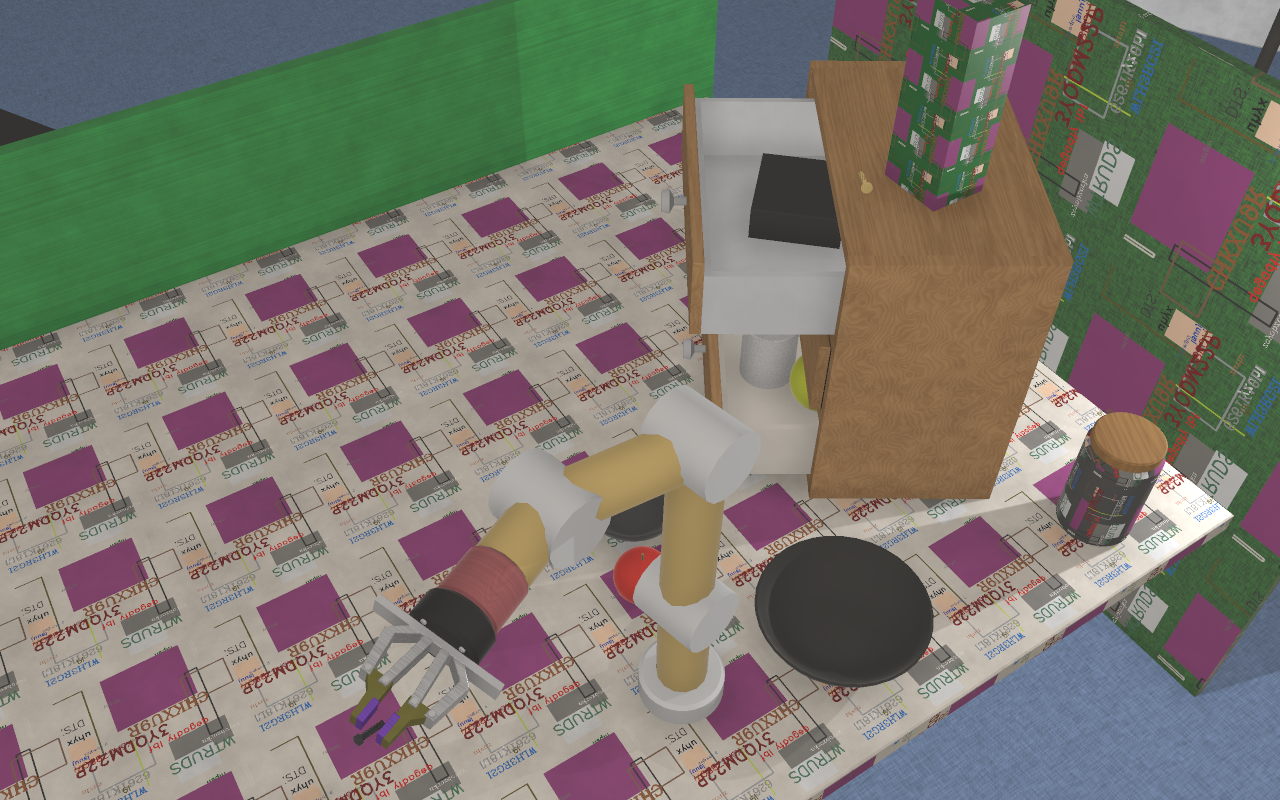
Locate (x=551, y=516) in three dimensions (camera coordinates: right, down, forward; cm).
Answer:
(-6.8, 8.9, 88.3)

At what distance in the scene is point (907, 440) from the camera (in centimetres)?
129.9

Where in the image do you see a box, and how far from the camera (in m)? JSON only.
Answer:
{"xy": [953, 96], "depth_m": 1.083}

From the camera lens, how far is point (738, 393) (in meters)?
1.467

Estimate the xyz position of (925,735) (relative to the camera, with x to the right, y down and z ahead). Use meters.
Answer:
(0.472, 0.555, 1.912)

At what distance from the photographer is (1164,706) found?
1950 millimetres

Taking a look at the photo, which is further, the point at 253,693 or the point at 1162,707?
the point at 1162,707

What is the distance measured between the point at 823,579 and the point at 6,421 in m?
1.029

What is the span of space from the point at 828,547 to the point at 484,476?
1.374 feet

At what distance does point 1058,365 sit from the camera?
1923 millimetres

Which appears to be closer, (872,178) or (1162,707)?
(872,178)

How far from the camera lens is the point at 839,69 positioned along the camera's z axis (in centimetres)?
136.1

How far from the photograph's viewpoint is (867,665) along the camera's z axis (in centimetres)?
121.3

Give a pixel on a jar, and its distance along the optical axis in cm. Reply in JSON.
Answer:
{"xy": [1111, 478], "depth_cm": 124.2}

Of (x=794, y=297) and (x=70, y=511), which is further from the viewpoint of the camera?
(x=70, y=511)

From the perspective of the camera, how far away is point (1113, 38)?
157.9 centimetres

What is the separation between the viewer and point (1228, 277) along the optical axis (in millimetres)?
1574

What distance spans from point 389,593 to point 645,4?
100.5cm

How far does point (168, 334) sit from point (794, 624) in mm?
926
